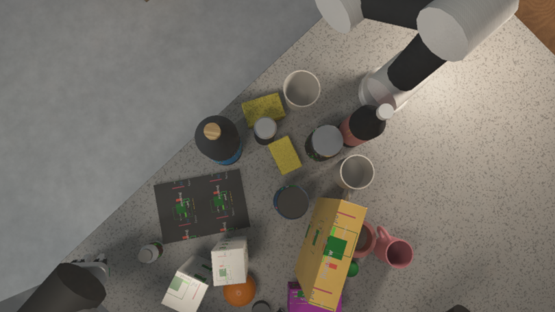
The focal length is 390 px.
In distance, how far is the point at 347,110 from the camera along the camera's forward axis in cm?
105.5

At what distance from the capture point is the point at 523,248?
3.427 ft

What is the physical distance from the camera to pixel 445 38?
60.4 cm

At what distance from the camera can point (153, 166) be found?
1.852 meters

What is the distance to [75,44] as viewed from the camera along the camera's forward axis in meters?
1.886

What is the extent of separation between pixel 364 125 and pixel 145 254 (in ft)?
1.865

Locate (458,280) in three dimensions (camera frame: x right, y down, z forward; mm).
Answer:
(483, 332, 1028)

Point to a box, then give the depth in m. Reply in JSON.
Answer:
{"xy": [328, 250], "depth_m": 0.727}

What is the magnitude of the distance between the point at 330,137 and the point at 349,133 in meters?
0.046

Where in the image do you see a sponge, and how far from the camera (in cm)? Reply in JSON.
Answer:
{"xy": [284, 155], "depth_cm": 100.0}

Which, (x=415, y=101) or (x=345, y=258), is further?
(x=415, y=101)

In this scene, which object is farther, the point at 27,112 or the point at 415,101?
the point at 27,112

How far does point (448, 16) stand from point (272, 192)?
0.606m

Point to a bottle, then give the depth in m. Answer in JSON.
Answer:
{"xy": [218, 140], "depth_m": 0.747}

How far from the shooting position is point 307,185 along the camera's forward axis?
40.60 inches

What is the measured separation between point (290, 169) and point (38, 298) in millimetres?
588

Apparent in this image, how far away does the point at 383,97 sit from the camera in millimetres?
935

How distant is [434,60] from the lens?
70.8 cm

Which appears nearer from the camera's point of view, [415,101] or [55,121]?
[415,101]

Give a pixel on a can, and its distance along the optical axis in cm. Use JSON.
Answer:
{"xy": [264, 130], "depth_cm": 90.3}

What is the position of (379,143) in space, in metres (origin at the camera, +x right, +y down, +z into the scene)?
(0.275, -0.033, 1.051)
